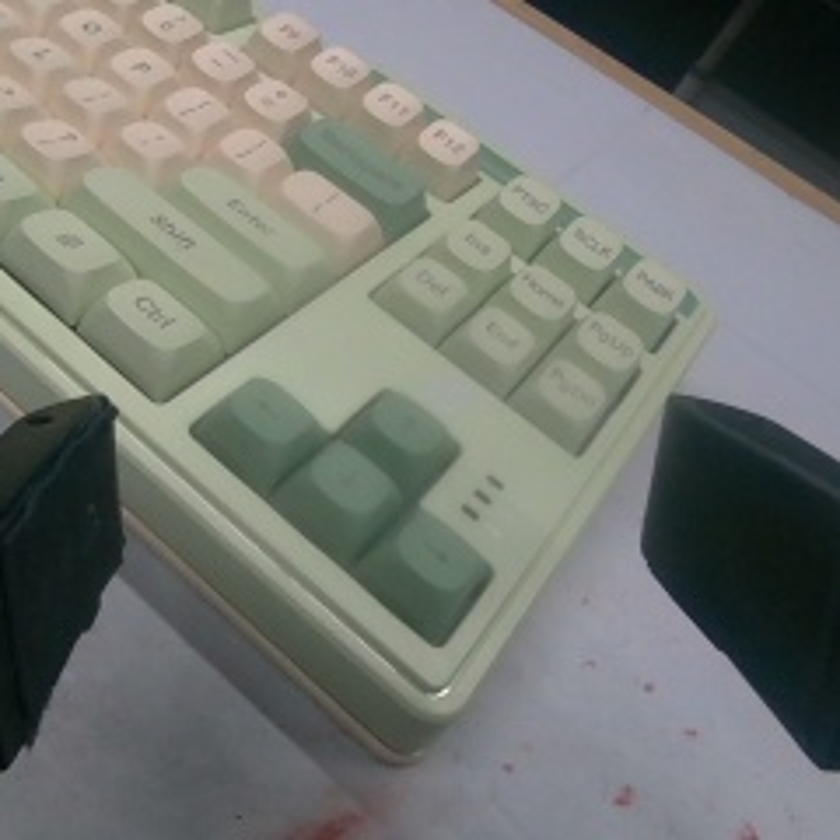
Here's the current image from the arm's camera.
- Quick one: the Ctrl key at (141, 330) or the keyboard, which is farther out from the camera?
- That's the keyboard.
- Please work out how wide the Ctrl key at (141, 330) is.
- 0.022 m, roughly.
